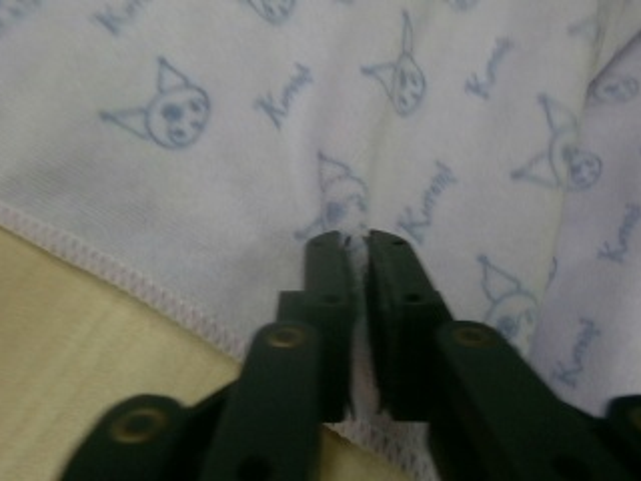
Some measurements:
Question: How much distance lies between pixel (607,223) and pixel (629,39), point to point?
[A] 5.4 centimeters
[B] 17.4 centimeters
[C] 9.7 centimeters
[D] 31.3 centimeters
Answer: C

Question: Quick sanity check: pixel (529,109) more than 10 centimeters out from the camera?
[A] No
[B] Yes
Answer: B

Question: Of pixel (607,223) and pixel (629,39), is the latter farther from the camera?
[A] Yes
[B] No
Answer: A

Question: What distance separates pixel (609,319) from the camera?
[A] 15.0 centimeters
[B] 25.1 centimeters
Answer: A

